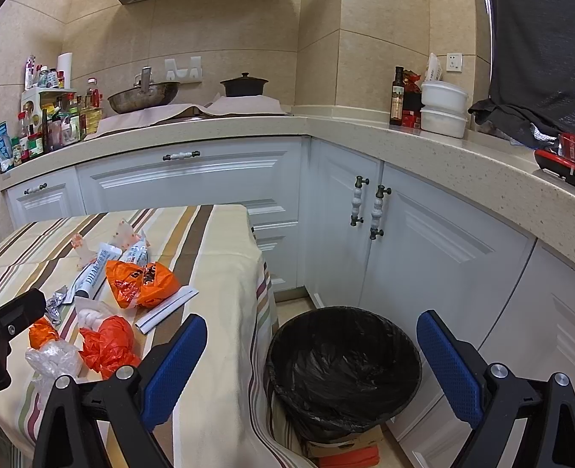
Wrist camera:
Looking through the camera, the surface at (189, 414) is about 161 mm away.
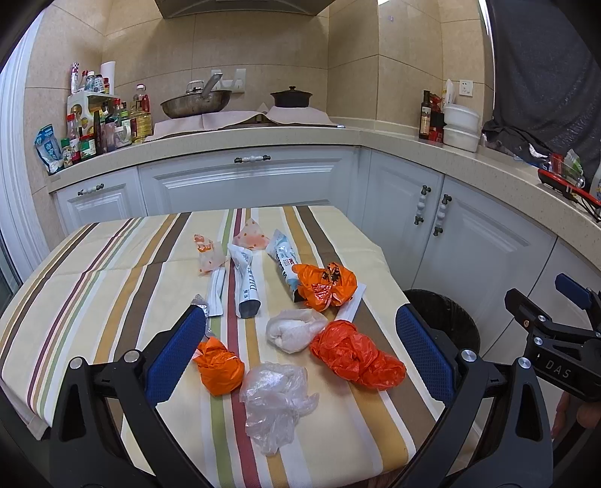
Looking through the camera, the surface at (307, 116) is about 832 mm away.
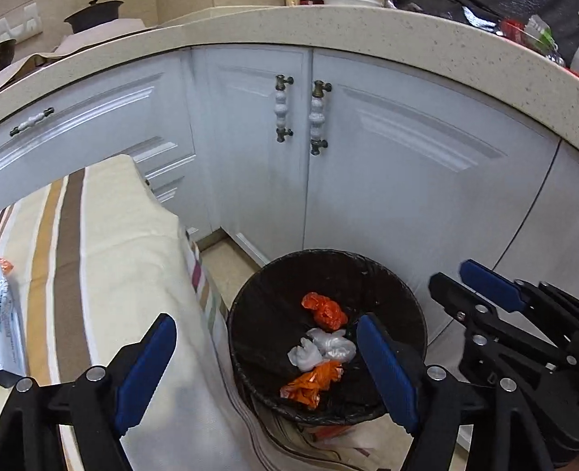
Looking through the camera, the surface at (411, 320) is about 362 mm away.
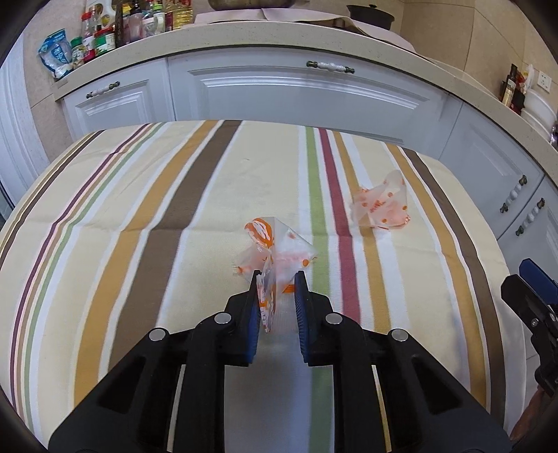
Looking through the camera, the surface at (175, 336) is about 71 mm away.
